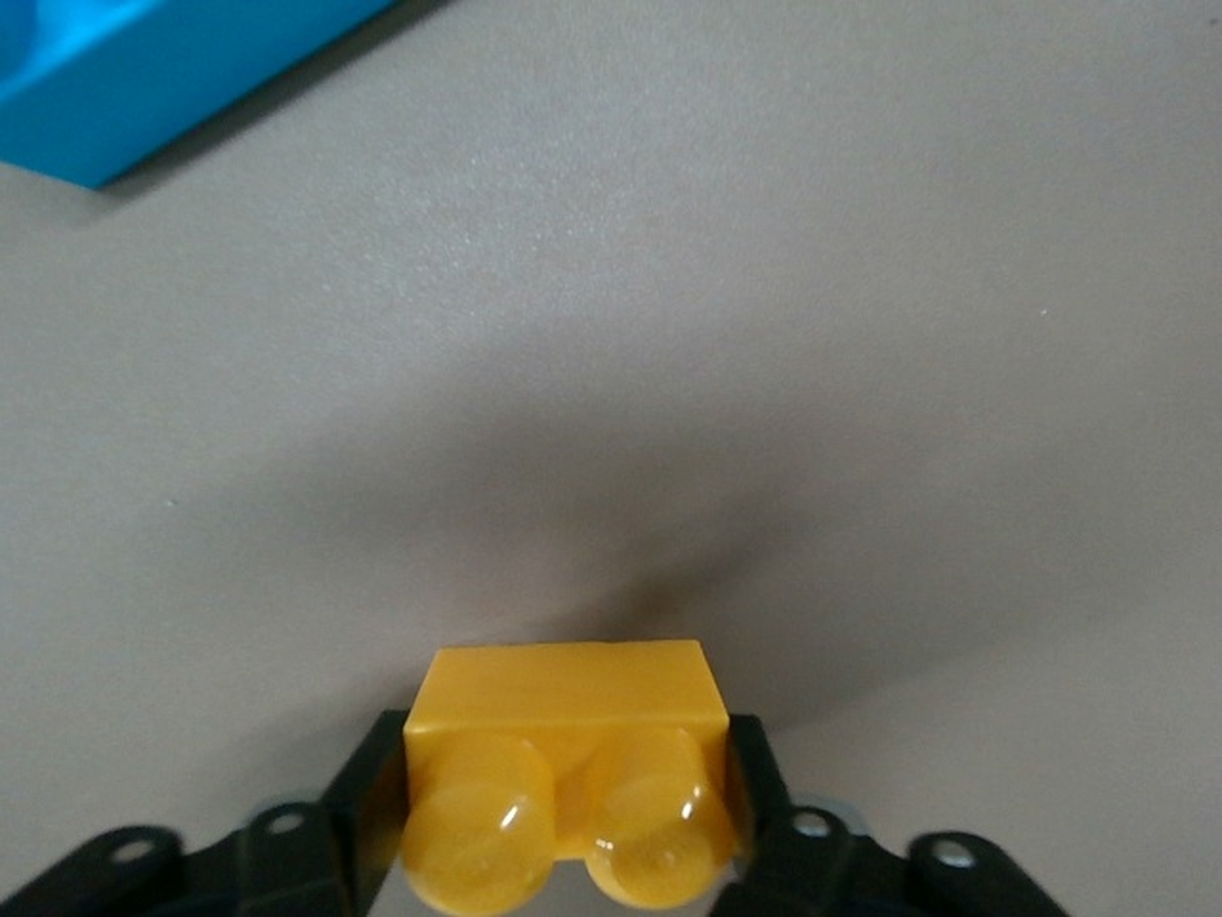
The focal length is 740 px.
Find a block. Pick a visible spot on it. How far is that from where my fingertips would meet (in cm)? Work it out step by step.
Where the fingertips would meet: at (570, 746), depth ≈ 16.4 cm
Block: at (554, 753), depth ≈ 13.7 cm
Ahead = object depth − fingertip depth = 13.7 − 16.4 = -2.7 cm
Right of the fingertips ≈ -0.1 cm
Down from the fingertips ≈ -0.9 cm
Distance = √(ahead² + right² + down²) = √((-2.7)² + (-0.1)² + (-0.9)²) = 2.8 cm
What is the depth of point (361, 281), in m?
0.16
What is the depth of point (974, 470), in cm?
17.5
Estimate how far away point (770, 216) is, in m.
0.16
